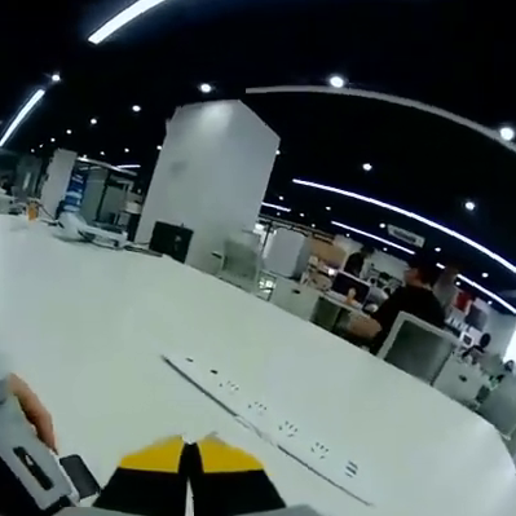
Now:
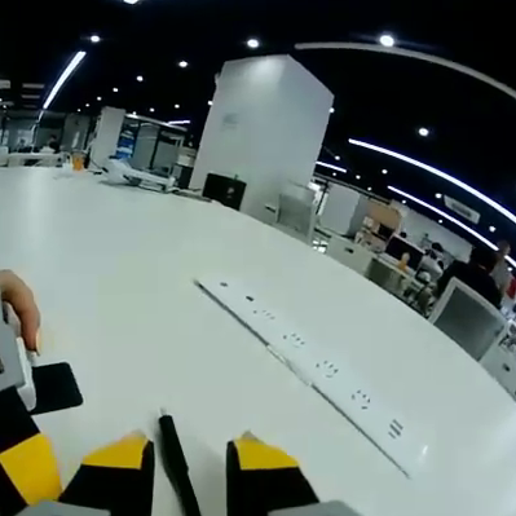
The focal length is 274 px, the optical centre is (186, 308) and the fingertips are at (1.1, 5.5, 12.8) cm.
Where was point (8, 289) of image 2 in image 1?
[21, 398]
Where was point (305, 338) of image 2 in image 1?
[267, 403]
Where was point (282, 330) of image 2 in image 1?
[247, 400]
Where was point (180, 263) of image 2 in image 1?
[146, 337]
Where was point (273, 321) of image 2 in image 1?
[238, 392]
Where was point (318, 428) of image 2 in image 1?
[287, 481]
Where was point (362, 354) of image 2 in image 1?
[317, 408]
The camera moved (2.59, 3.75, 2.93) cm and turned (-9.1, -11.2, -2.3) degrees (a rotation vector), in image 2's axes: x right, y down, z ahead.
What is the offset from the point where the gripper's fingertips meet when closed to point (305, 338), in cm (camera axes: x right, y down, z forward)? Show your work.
In image 1: (267, 403)
Lens distortion: too large to triangulate
Depth: about 25.4 cm
Right of the camera: about 11.9 cm
Down from the camera: about 3.0 cm
Offset = (right, down, depth) - fingertips = (11.9, 3.0, 25.4) - (1.1, 5.5, 12.8) = (10.8, -2.5, 12.6) cm
Would the fingertips close on that exact spot? no
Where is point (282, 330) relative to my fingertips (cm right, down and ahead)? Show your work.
In image 1: (247, 400)
Lens distortion: too large to triangulate
Depth: about 25.5 cm
Right of the camera: about 9.4 cm
Down from the camera: about 2.2 cm
Offset = (right, down, depth) - fingertips = (9.4, 2.2, 25.5) - (1.1, 5.5, 12.8) = (8.3, -3.3, 12.7) cm
Would the fingertips close on that exact spot? no
